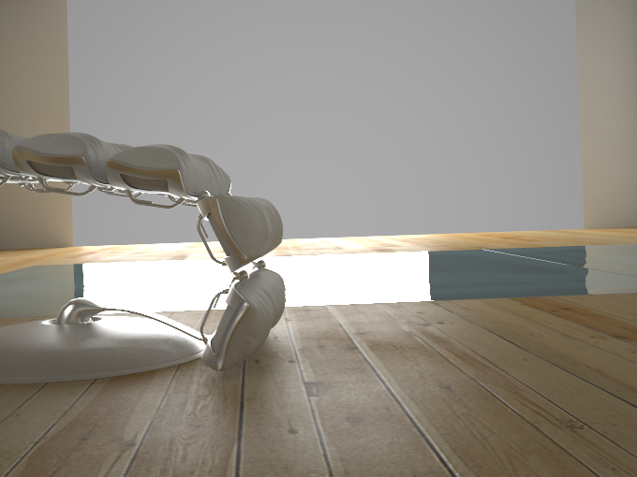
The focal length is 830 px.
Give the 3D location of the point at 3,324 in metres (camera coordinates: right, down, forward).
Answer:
(-0.81, 0.22, 2.15)

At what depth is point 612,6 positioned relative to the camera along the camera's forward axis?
7490 millimetres

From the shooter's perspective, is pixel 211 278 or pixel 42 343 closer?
pixel 42 343

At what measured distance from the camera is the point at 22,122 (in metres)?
7.16

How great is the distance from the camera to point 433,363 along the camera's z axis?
1.44m

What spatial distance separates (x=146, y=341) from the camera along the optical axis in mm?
1526

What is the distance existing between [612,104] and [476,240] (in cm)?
255

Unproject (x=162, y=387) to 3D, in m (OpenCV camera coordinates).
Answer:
(-0.24, 0.23, 1.31)

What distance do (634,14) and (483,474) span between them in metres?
7.54

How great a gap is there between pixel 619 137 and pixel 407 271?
4.89m

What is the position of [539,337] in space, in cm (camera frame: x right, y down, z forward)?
(44, 20, 168)

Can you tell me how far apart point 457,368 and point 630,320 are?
671 millimetres

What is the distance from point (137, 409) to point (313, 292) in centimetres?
154

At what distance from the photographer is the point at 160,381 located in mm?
1363

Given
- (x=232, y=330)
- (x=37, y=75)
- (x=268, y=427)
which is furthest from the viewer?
(x=37, y=75)

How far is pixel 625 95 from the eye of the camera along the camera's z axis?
7.53 metres

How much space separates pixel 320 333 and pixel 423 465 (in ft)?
3.08

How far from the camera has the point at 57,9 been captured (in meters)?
7.15

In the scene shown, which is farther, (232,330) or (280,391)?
(232,330)

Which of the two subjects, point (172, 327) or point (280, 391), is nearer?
point (280, 391)

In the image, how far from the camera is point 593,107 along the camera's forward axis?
296 inches

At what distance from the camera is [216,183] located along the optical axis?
171 centimetres

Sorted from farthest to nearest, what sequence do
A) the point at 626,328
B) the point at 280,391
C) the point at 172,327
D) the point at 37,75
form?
the point at 37,75
the point at 626,328
the point at 172,327
the point at 280,391
